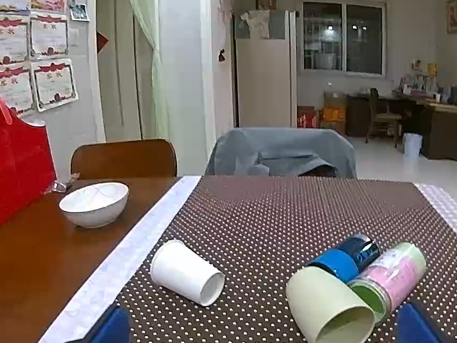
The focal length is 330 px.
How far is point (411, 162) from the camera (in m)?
3.536
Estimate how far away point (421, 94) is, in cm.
415.2
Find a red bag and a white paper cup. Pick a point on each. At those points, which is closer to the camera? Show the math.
Red bag: pixel (11, 169), depth ≈ 70.1 cm
White paper cup: pixel (178, 269), depth ≈ 42.3 cm
Comparison: 42.3 < 70.1
Closer to the camera: white paper cup
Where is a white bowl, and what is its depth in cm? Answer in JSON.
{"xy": [93, 214], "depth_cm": 61.7}
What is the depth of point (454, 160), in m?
3.671
